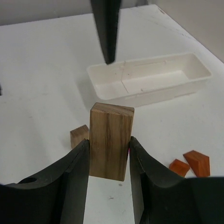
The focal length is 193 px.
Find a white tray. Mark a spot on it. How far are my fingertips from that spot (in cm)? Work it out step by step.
Where the fingertips would meet: at (110, 143), depth ≈ 14.9 cm
White tray: at (194, 80), depth ≈ 43.7 cm
Ahead = object depth - fingertip depth = 43.7 - 14.9 = 28.8 cm
Right of the fingertips ≈ 18.1 cm
Down from the fingertips ≈ -10.5 cm
Distance = sqrt(ahead^2 + right^2 + down^2) = sqrt(28.8^2 + 18.1^2 + (-10.5)^2) = 35.6 cm
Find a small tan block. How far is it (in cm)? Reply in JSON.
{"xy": [79, 136], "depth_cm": 31.7}
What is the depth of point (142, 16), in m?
0.68
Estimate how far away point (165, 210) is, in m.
0.05
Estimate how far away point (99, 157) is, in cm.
14.9
